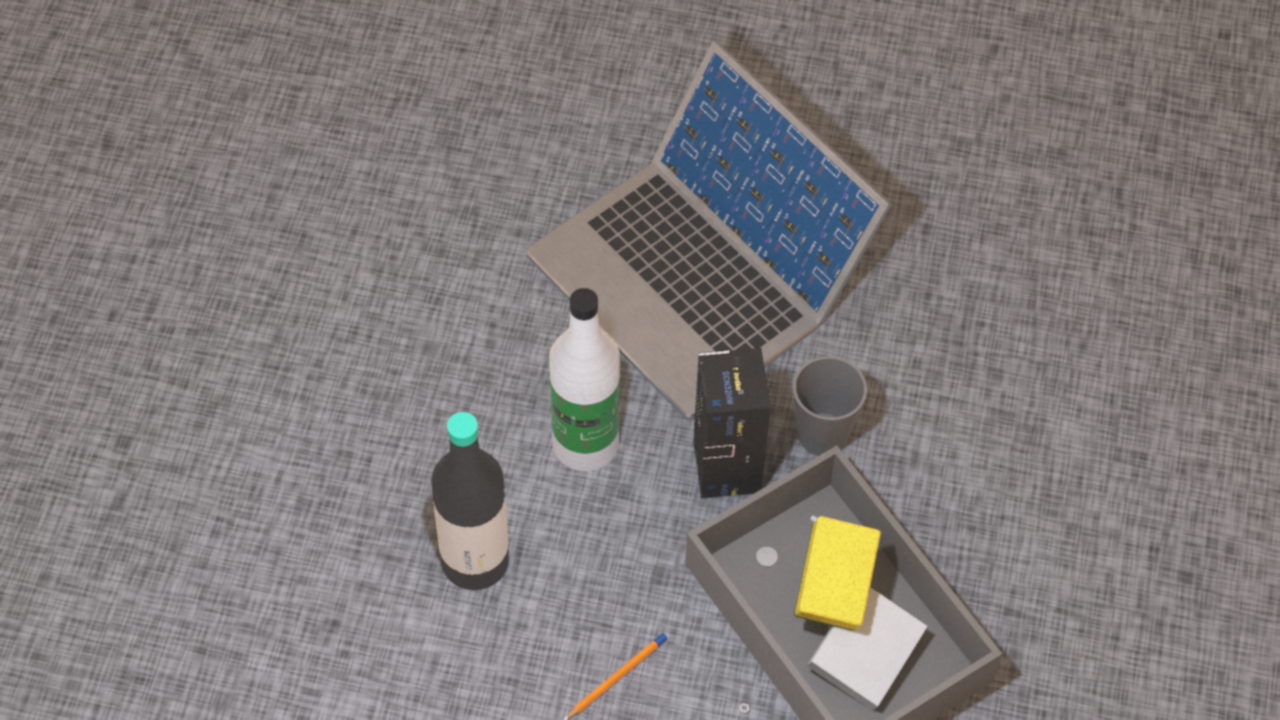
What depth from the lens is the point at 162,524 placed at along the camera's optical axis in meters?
2.846

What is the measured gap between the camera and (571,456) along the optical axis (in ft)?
9.402

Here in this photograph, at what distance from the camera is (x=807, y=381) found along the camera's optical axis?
112.80 inches

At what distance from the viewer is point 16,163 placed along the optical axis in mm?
3098

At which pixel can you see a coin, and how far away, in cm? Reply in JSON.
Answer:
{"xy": [766, 556], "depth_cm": 282.9}

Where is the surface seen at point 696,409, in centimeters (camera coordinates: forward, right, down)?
(282.8, 6.3, 5.5)

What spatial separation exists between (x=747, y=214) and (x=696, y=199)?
0.080 meters

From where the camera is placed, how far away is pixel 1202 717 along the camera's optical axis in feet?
8.994

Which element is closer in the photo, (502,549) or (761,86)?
(502,549)

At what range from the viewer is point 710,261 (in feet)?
9.911

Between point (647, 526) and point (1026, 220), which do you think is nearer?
point (647, 526)

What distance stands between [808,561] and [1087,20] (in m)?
0.911

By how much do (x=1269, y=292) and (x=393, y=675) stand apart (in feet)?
3.703

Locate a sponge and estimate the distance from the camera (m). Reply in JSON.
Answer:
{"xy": [837, 573], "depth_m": 2.709}

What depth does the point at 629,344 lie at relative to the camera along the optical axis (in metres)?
2.961

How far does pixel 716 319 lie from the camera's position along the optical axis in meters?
2.979

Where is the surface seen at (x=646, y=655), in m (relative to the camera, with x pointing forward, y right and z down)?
(2.765, 0.007, 0.320)

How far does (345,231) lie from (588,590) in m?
0.559

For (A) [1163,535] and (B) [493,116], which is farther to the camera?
(B) [493,116]
